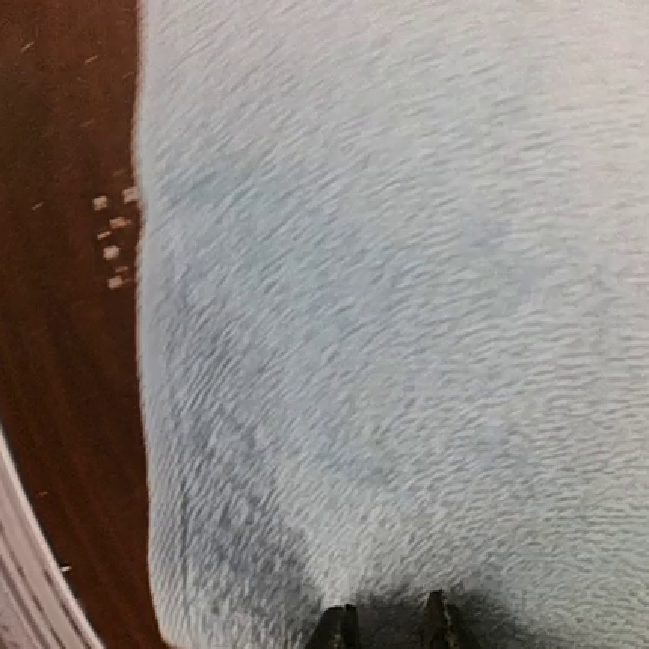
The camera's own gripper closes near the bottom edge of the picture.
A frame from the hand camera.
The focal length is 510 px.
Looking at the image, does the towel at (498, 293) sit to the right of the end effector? Yes
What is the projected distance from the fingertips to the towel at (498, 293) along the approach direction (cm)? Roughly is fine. 2
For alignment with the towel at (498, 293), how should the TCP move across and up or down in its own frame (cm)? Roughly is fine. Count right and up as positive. [2, 6]
